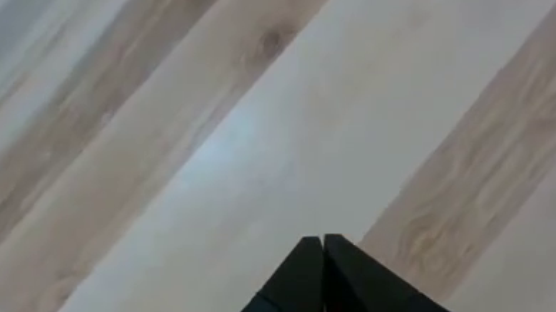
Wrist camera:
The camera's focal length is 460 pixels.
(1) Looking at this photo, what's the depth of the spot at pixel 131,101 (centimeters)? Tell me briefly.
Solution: Relative to the camera, the spot at pixel 131,101 sits at a depth of 23 cm.
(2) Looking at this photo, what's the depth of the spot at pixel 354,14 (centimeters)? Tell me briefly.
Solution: Relative to the camera, the spot at pixel 354,14 sits at a depth of 23 cm.
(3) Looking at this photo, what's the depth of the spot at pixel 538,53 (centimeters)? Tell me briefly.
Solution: Relative to the camera, the spot at pixel 538,53 sits at a depth of 22 cm.
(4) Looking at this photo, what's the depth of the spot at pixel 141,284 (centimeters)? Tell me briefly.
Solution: Relative to the camera, the spot at pixel 141,284 sits at a depth of 21 cm.
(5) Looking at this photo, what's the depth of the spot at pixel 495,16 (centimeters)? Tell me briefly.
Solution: Relative to the camera, the spot at pixel 495,16 sits at a depth of 23 cm.
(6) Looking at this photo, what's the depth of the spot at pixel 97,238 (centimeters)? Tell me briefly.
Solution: Relative to the camera, the spot at pixel 97,238 sits at a depth of 22 cm.
